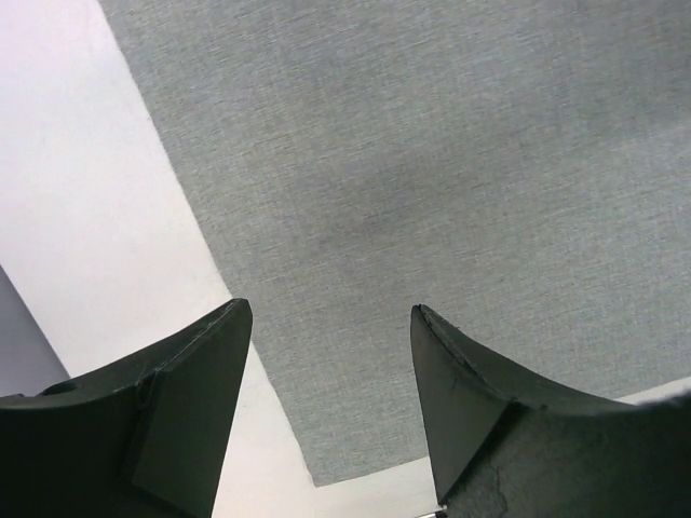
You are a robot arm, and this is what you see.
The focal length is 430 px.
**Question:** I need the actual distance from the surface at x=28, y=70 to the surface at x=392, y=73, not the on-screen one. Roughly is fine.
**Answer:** 217mm.

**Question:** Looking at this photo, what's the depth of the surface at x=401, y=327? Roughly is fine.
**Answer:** 286mm.

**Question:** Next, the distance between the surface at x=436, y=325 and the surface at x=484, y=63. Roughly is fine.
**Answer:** 186mm.

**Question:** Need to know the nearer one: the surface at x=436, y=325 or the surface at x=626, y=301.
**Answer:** The surface at x=436, y=325.

